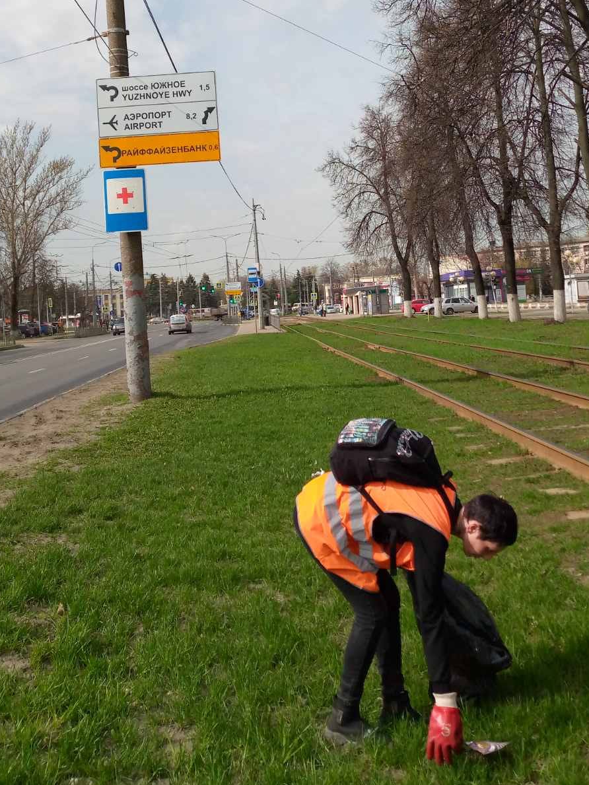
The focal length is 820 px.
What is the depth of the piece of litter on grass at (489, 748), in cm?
273.0
